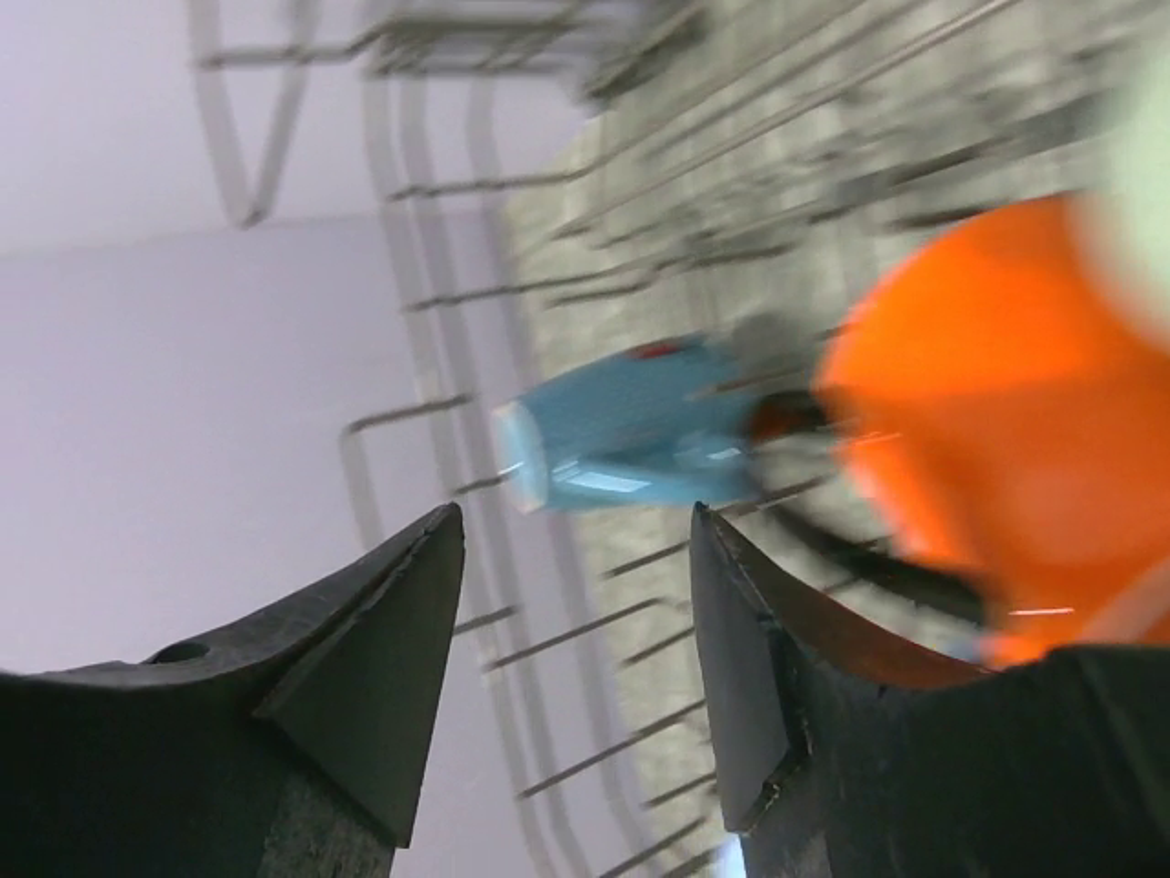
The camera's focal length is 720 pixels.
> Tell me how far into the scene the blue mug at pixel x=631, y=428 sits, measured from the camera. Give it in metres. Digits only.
0.321
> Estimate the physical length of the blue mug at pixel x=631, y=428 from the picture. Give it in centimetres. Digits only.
12.4
